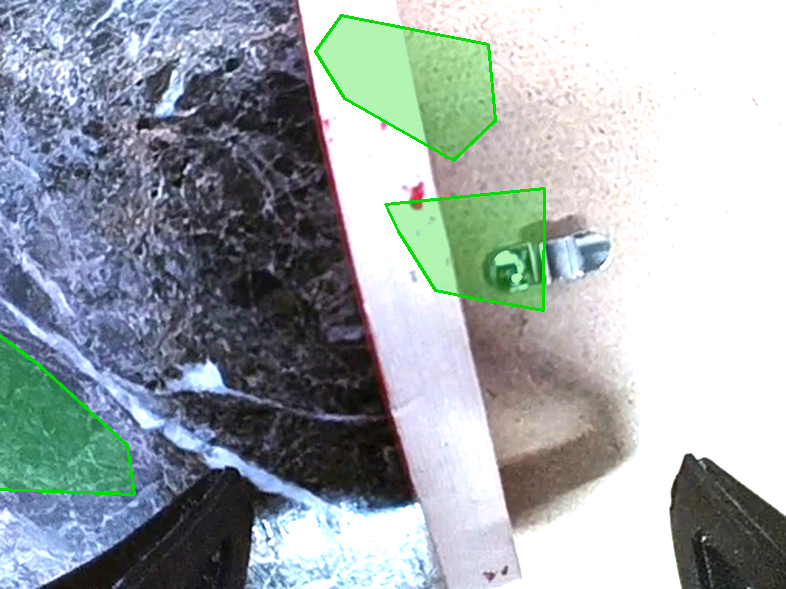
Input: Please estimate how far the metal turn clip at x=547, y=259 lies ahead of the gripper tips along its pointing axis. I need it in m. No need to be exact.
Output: 0.02m.
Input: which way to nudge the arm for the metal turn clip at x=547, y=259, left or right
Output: Right.
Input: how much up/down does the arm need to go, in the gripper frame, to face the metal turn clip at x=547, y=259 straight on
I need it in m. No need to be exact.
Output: Up 0.04m.
